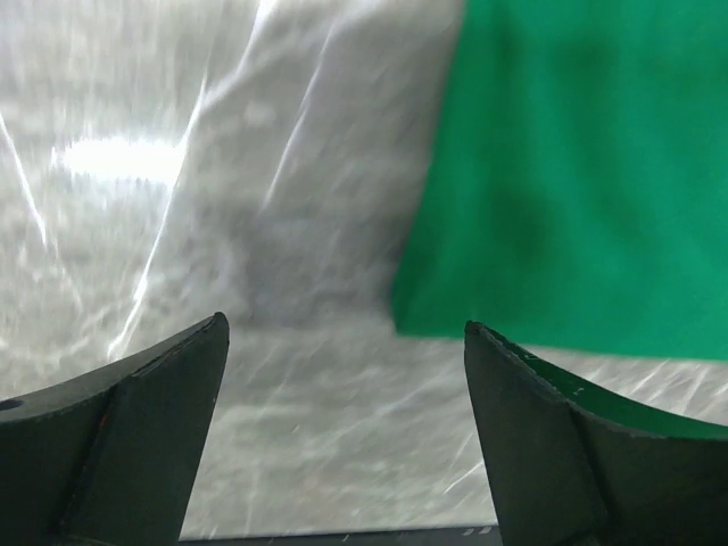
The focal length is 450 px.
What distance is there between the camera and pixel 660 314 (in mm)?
189

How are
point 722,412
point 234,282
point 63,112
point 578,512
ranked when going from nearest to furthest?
1. point 578,512
2. point 63,112
3. point 234,282
4. point 722,412

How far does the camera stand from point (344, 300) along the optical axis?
0.174 metres

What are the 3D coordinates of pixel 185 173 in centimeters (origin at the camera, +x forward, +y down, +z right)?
(14.2, -3.3, -5.7)

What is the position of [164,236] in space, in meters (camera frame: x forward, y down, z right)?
(0.151, -0.014, -0.067)

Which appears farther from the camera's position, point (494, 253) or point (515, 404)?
point (494, 253)

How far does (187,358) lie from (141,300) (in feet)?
0.194

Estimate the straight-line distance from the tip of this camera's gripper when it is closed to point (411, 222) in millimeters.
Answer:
45

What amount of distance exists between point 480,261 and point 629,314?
7.4cm

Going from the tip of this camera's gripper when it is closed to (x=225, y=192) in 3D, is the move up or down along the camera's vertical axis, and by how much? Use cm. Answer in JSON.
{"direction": "up", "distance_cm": 4.5}

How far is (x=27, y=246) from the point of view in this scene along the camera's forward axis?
0.480 feet

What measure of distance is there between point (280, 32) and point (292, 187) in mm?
46

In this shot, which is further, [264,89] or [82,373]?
[82,373]

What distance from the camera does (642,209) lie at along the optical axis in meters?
0.161

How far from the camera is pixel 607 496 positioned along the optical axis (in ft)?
0.207

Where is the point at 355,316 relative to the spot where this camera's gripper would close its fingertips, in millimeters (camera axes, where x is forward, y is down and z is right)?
(28, -1, 3)

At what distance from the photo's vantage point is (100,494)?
7.9 cm

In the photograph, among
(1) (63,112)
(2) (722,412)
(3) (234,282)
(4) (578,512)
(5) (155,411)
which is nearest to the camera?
(4) (578,512)

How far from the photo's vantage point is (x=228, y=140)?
0.457ft

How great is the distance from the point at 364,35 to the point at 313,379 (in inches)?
5.19

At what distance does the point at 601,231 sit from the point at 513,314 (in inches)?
1.78

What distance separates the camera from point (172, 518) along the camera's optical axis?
0.109 m

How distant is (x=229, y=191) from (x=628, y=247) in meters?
0.149

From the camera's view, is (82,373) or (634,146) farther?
(82,373)

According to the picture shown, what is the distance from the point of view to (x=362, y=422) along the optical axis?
207 millimetres

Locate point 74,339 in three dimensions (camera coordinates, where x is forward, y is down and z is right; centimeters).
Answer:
(16.5, 2.4, -10.8)

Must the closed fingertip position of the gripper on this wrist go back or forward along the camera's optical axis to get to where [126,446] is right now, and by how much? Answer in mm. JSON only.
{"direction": "back", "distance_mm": 62}
